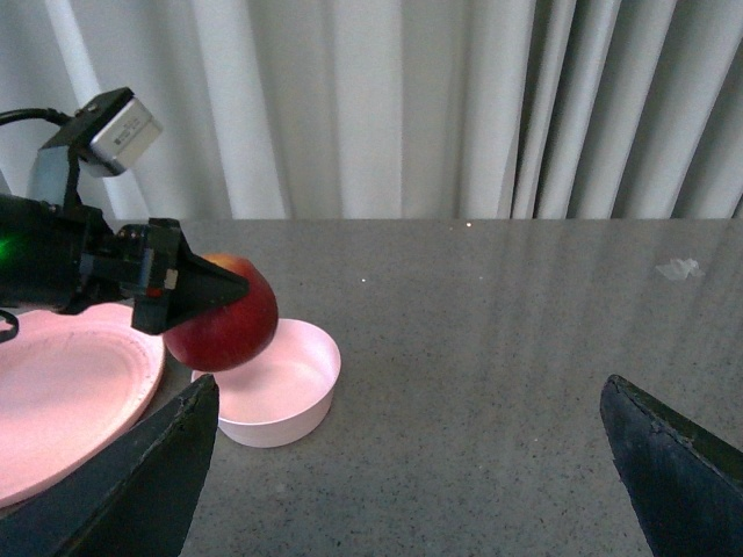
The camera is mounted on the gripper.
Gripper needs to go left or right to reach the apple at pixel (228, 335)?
left
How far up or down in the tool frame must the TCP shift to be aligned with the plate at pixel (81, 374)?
down by 0.216 meters
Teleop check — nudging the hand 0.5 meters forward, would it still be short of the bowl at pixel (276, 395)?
no
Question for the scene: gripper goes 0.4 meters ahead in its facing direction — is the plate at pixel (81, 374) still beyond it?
no
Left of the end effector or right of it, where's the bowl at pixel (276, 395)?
left
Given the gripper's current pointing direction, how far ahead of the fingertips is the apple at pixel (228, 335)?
0.186 meters
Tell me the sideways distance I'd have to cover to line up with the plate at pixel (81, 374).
left by 0.279 meters
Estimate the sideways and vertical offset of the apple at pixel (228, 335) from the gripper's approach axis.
left by 0.109 meters; down by 0.124 meters
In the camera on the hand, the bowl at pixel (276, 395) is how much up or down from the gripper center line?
down by 0.218 meters
